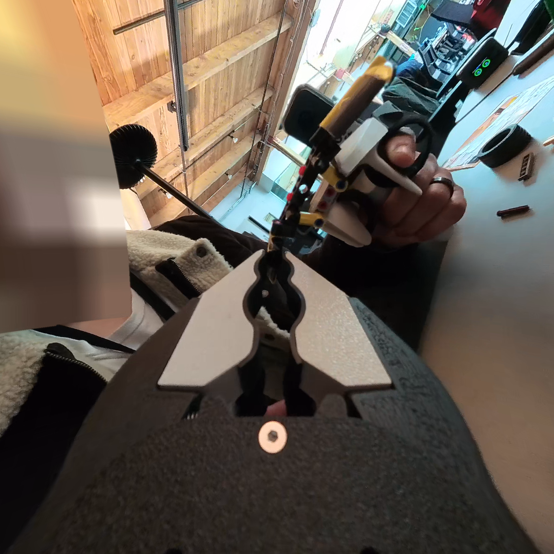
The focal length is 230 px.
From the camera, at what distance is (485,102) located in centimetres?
46.7

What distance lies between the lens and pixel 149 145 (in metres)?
1.438

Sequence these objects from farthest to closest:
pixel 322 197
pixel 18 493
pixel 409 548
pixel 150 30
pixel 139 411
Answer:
pixel 150 30 > pixel 18 493 > pixel 322 197 > pixel 139 411 > pixel 409 548

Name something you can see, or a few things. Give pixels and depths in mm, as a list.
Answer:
- assembly [302,192]: 135 mm
- dark pin [512,209]: 210 mm
- tyre [503,147]: 266 mm

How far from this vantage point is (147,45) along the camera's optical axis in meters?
2.631

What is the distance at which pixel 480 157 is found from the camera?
288mm

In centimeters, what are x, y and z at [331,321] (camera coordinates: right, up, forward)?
(1.9, -1.6, 8.4)

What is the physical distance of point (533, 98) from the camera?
1.030 ft

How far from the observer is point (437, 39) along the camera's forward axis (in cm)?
406.2

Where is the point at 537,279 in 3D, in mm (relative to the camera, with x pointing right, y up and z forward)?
(176, -2, 157)

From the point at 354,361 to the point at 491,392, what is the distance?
0.431ft

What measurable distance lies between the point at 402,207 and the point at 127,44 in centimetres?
372.5

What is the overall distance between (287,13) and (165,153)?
3326mm

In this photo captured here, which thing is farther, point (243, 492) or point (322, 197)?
point (322, 197)

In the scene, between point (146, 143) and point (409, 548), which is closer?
point (409, 548)

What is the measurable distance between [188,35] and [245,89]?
1949 mm

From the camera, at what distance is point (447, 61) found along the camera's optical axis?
3.908 meters

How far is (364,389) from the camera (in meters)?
0.063
